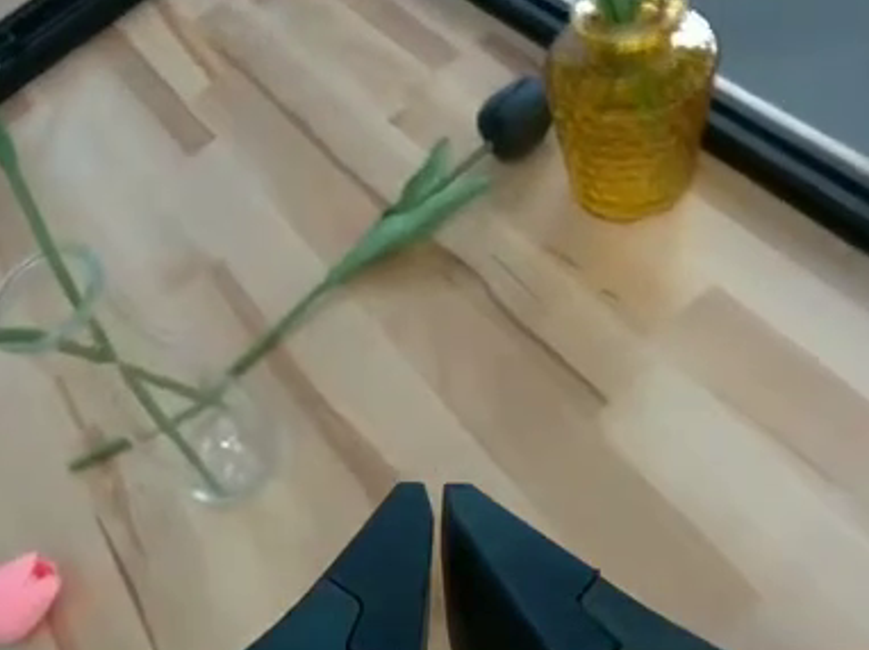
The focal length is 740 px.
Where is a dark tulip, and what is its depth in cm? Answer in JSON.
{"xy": [515, 119], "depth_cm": 38.0}
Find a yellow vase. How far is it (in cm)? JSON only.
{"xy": [626, 71], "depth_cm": 29.5}
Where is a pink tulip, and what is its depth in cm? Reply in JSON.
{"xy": [10, 598], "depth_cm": 34.4}
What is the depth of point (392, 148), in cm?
43.8
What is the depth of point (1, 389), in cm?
44.7
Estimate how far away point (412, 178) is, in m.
0.420
